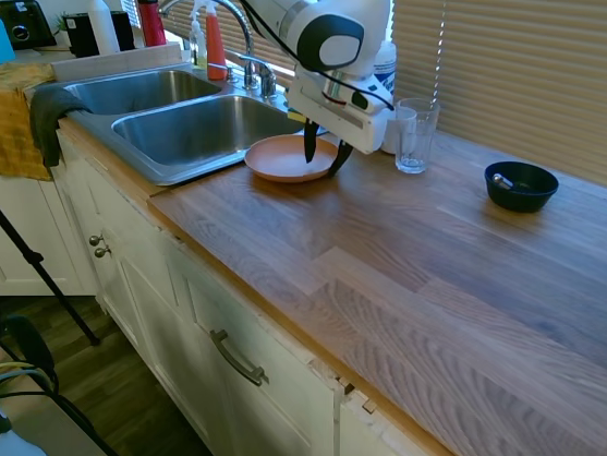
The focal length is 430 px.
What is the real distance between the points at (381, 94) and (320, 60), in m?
0.14
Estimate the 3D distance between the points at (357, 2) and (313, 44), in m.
0.09
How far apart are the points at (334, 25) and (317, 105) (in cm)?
20.0
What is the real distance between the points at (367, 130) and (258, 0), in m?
0.26
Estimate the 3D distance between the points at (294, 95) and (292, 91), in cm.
0.9
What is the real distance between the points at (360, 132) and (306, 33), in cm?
20.6
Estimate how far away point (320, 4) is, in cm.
58.6
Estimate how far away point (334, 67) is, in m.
0.62
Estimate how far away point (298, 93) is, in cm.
78.5
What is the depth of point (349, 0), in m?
0.60
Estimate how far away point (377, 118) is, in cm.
70.7
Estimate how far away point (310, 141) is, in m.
0.82
